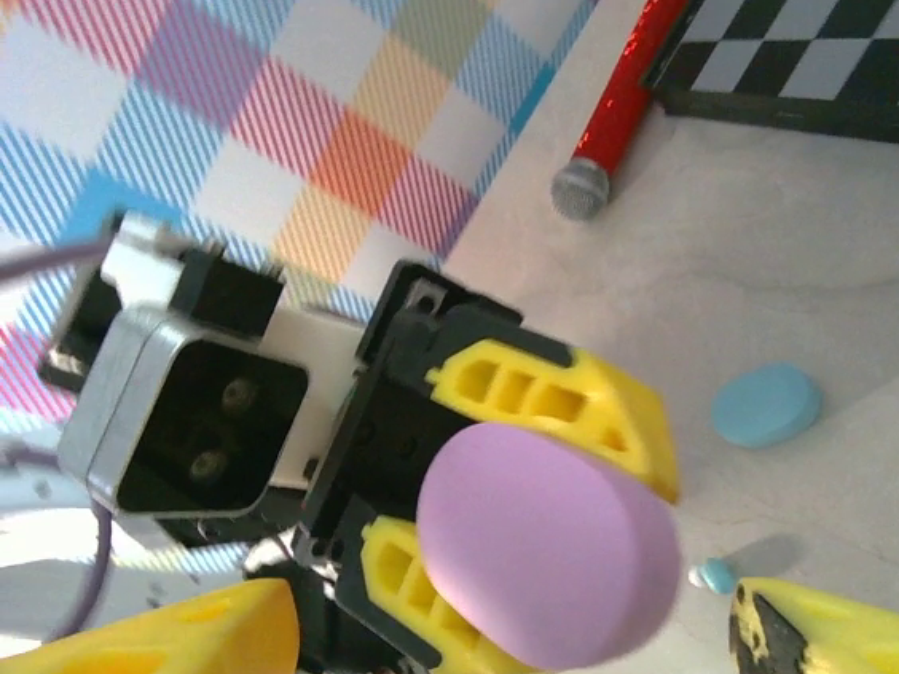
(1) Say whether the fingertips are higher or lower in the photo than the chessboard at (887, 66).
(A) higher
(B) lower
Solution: B
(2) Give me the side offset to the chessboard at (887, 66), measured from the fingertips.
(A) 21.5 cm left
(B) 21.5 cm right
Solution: B
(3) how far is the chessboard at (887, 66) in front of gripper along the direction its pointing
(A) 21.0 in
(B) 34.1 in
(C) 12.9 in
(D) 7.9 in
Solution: C
